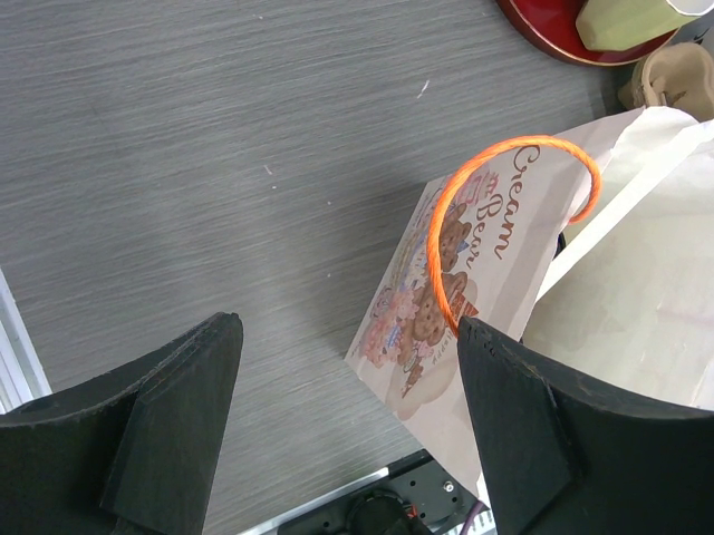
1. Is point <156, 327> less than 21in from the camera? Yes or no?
Yes
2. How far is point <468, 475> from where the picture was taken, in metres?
~0.206m
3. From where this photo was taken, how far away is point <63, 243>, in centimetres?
~38.1cm
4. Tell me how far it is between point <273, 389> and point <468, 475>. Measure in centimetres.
~26.8cm
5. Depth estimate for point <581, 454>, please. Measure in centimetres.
~6.8cm
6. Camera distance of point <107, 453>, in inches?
~2.7in
